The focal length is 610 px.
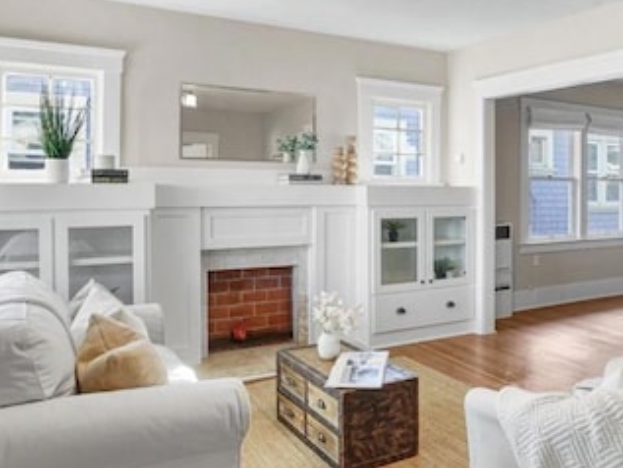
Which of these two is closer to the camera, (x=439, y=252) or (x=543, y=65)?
(x=543, y=65)

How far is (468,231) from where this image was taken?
204 inches

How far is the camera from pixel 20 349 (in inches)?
79.0

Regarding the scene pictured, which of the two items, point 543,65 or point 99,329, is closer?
point 99,329

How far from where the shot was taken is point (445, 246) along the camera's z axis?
16.9ft

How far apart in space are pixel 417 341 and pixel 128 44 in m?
3.10

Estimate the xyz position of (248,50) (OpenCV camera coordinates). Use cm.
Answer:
(-44, -139, 472)

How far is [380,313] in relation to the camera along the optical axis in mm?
4889

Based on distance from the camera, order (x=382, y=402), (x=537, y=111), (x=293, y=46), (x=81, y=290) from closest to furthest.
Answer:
(x=382, y=402) < (x=81, y=290) < (x=293, y=46) < (x=537, y=111)

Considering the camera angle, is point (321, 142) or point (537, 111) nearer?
point (321, 142)

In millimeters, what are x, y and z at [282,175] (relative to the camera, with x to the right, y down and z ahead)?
(-197, -455, 4823)

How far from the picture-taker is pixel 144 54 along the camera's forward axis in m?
4.46

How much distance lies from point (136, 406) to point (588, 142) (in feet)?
20.0

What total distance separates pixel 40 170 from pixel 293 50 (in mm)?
1944

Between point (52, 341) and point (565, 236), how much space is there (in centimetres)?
573

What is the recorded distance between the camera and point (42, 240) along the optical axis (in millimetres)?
3912

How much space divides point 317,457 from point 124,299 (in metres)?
1.77

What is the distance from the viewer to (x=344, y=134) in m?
5.02

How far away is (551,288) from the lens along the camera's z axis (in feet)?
20.9

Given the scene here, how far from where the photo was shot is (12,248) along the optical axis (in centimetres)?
392

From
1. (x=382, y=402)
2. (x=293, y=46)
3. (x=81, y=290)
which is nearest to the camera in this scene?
(x=382, y=402)

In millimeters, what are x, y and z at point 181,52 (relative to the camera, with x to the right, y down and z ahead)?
(-885, -1303, 4546)

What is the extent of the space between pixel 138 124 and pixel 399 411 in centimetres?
276
